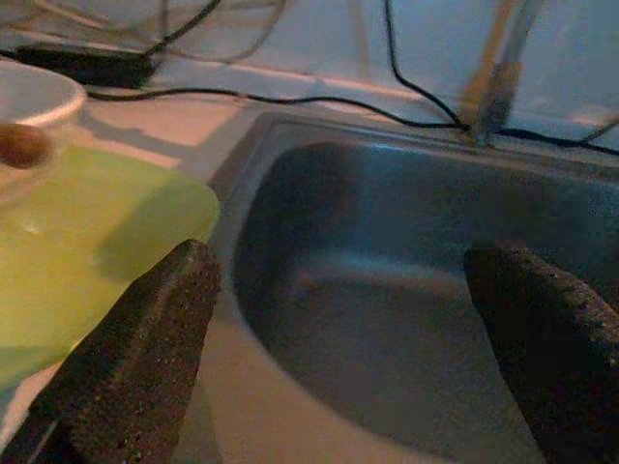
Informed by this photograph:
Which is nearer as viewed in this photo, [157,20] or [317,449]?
[317,449]

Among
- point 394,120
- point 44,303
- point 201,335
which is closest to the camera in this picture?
point 201,335

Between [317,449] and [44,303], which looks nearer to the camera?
[317,449]

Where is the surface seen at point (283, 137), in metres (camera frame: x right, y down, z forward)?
(-0.028, -0.094, 0.395)

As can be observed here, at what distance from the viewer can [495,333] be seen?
89mm

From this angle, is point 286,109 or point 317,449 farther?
point 286,109

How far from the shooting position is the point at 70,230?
0.199 m

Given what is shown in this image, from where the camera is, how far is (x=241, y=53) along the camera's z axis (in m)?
0.478

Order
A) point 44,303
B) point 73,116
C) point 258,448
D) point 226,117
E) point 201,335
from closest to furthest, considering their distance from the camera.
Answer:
point 201,335 → point 258,448 → point 44,303 → point 73,116 → point 226,117

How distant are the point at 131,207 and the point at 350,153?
257 millimetres

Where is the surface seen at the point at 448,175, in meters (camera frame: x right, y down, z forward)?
(0.153, -0.062, 0.437)

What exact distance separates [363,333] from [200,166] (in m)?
0.238

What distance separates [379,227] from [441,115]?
0.161 m

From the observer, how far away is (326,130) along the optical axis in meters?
0.427

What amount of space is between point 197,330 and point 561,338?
0.232 ft

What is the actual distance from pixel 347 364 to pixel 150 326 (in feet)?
1.108

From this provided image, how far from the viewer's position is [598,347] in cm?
6.0

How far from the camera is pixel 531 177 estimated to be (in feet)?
1.414

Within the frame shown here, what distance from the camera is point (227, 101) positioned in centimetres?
47.0

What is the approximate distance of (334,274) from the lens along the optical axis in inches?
18.46

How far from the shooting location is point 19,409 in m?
0.122

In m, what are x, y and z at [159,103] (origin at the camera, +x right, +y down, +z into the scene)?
(-0.168, -0.140, 0.428)

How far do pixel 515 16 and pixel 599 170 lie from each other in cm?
19.7
